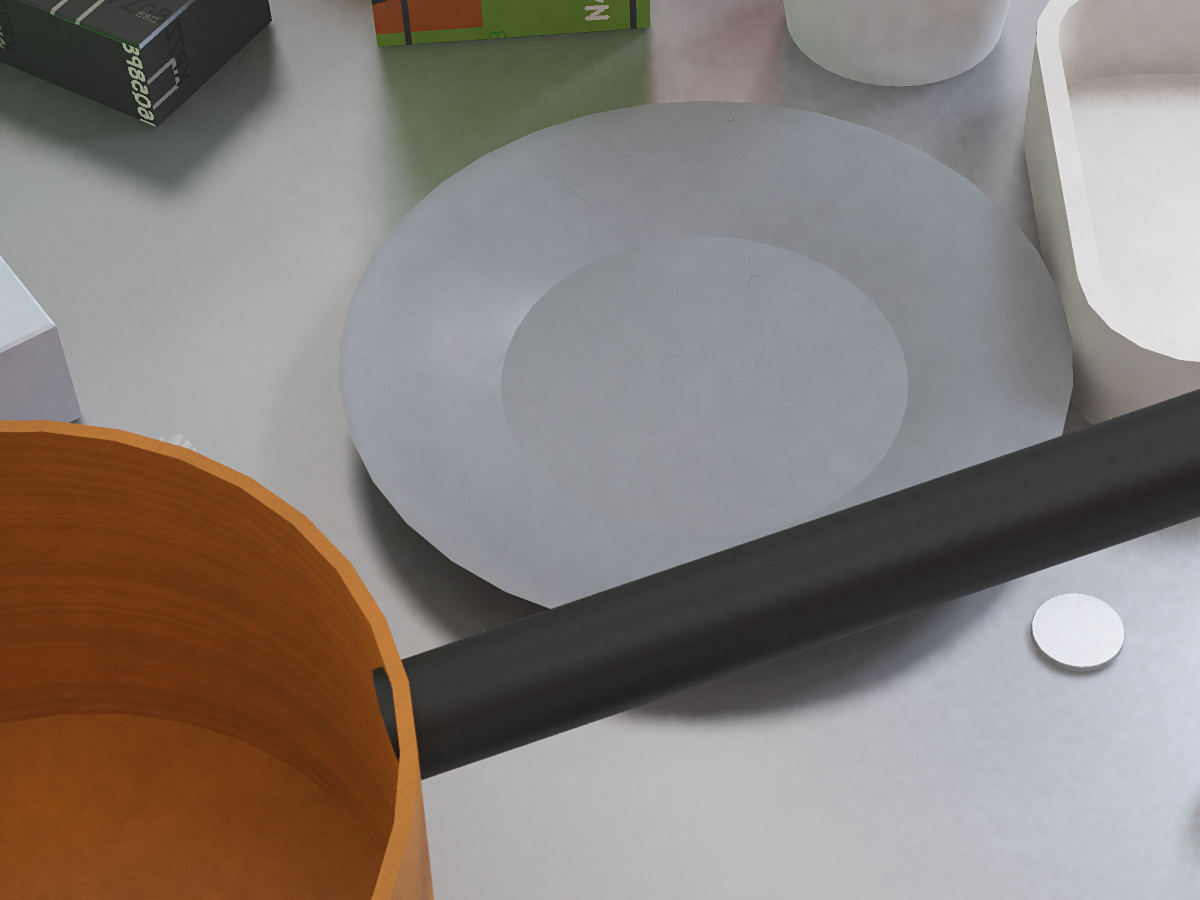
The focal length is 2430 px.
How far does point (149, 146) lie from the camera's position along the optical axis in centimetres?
66.6

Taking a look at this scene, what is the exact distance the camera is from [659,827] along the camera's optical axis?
1.696ft

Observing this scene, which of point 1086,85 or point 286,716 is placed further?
point 1086,85

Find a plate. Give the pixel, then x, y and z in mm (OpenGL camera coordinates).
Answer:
[689,341], at (22, 27, -605)

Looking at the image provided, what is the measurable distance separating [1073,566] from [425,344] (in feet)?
0.542

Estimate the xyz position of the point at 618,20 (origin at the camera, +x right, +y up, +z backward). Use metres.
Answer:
(0.005, 0.122, -0.689)

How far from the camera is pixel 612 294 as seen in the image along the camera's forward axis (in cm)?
61.7

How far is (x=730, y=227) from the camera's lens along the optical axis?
2.067 ft

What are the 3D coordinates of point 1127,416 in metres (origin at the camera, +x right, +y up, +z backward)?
(0.094, 0.006, -0.432)

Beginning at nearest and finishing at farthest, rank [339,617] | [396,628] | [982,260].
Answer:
[339,617], [396,628], [982,260]

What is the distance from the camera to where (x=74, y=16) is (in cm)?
65.9

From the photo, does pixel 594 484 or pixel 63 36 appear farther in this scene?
pixel 63 36

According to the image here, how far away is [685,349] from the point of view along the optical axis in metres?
0.604

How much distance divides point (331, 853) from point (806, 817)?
101 millimetres

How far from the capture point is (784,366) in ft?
1.964

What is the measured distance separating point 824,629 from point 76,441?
15.1cm

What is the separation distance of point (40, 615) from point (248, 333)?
0.128 meters

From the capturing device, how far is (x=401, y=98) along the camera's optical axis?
0.676 m
